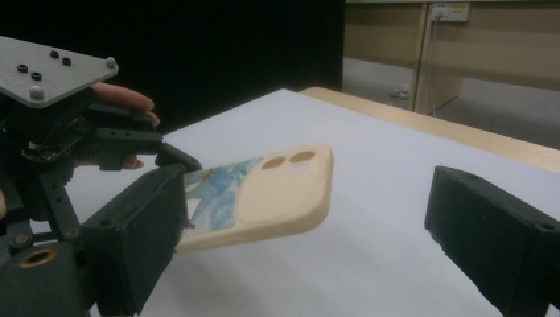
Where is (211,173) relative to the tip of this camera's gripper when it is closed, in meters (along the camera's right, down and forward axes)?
(-0.063, 0.005, 0.117)

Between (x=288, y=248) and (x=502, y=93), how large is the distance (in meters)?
2.38

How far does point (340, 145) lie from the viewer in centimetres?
43.4

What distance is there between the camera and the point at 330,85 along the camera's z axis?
1543 millimetres

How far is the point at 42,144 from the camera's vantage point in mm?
181

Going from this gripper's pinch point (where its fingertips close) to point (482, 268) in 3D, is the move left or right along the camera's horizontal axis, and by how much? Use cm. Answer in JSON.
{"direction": "right", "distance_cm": 4.3}

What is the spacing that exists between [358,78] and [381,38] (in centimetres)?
82.1

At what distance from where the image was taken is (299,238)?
291 mm

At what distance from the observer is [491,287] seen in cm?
7.0

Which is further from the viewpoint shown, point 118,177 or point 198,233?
point 118,177

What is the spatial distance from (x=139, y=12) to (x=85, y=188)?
63.6 cm

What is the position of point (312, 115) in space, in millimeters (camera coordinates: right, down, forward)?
(60, -80, 530)

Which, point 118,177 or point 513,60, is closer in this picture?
point 118,177

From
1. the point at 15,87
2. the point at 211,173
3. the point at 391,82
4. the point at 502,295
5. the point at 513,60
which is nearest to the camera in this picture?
the point at 502,295

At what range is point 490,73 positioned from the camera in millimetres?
1392

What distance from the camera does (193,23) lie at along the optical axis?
3.201 ft

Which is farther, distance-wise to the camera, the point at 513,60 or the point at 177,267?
the point at 513,60

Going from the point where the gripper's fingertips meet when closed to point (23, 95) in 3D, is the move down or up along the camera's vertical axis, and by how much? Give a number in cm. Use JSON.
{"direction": "up", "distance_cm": 3.8}

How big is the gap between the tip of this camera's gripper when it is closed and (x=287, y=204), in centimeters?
5.4

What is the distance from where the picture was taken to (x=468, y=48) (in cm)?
141.5

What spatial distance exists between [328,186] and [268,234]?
0.04 metres

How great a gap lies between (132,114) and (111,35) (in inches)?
27.69

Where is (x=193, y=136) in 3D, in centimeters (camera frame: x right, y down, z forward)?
(-15.3, -3.9, 50.8)

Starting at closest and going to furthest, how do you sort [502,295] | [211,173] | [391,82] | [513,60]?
[502,295] < [211,173] < [513,60] < [391,82]

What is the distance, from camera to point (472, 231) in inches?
3.01

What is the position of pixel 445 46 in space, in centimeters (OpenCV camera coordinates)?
(86.5, -58.5, 148.8)

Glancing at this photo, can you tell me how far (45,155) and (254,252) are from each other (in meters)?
0.19
